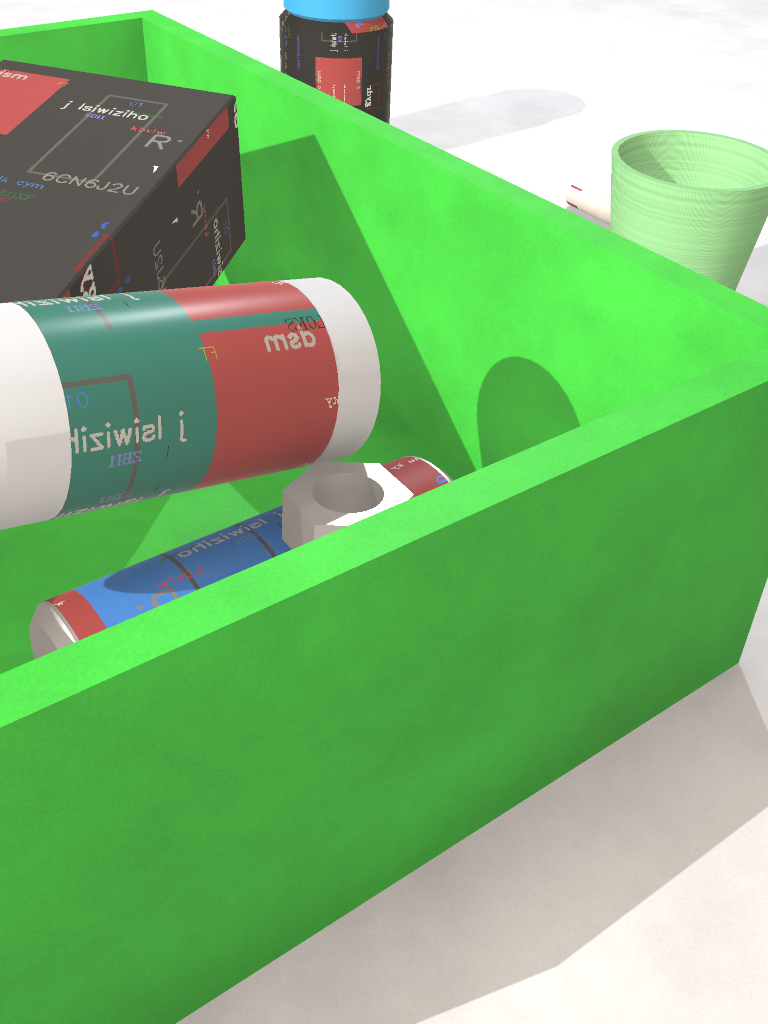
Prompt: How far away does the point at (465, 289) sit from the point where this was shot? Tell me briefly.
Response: It's roughly 388 millimetres from the lens.

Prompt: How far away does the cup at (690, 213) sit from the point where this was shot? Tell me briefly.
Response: It's roughly 476 millimetres from the lens.

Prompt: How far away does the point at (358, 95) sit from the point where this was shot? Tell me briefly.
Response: It's roughly 664 millimetres from the lens.

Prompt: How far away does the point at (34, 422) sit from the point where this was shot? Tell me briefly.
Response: It's roughly 244 millimetres from the lens.

